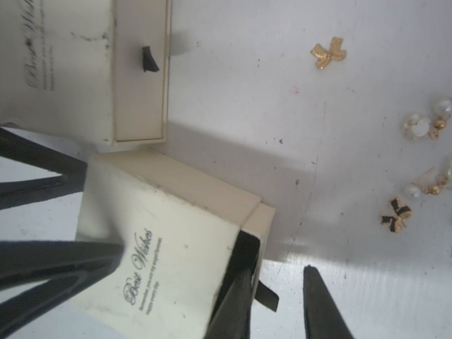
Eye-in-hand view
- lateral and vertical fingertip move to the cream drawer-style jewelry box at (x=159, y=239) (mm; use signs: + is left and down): [48, -15]
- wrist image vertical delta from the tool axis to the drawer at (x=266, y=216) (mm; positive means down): -14
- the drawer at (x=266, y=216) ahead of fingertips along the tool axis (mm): 21
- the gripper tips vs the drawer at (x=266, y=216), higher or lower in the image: lower
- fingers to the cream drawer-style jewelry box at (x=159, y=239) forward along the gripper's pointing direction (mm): 6
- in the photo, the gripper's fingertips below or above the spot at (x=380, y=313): above
